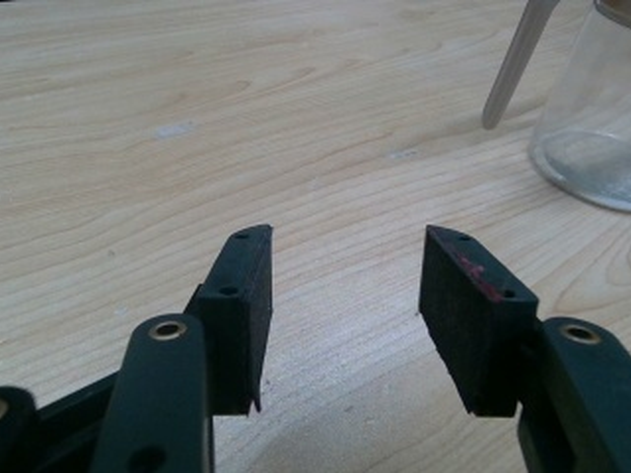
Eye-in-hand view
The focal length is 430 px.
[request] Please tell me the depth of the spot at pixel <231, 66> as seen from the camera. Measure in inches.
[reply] It's roughly 11.7 inches from the lens.
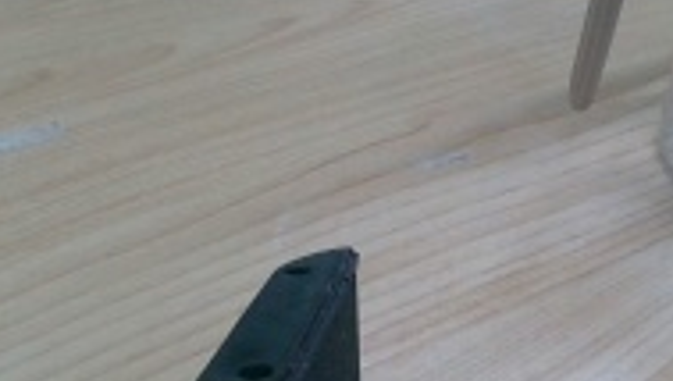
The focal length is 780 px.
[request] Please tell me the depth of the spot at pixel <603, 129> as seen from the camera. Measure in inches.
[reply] It's roughly 9.8 inches from the lens.
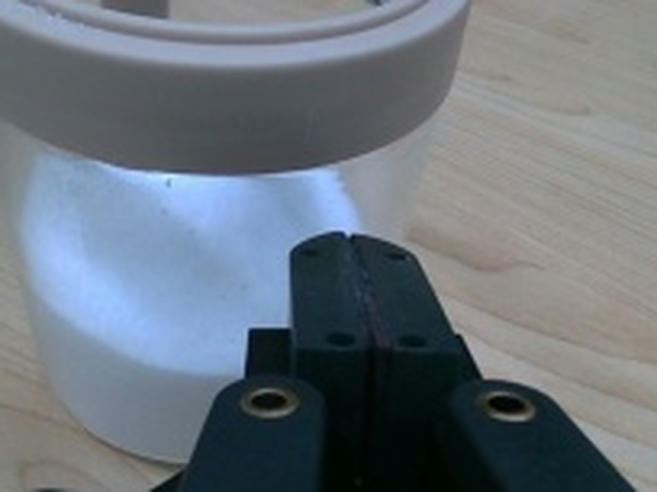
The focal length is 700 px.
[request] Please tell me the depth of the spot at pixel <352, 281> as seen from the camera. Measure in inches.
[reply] It's roughly 3.8 inches from the lens.
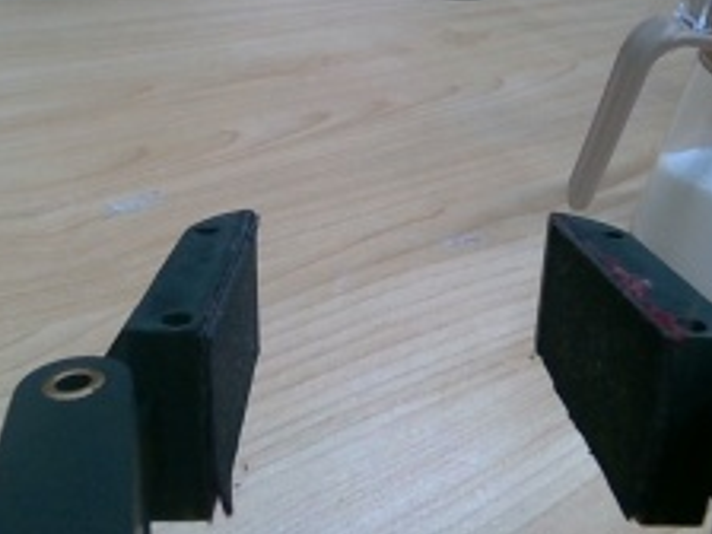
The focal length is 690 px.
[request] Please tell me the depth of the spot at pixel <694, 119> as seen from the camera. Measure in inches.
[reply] It's roughly 9.1 inches from the lens.
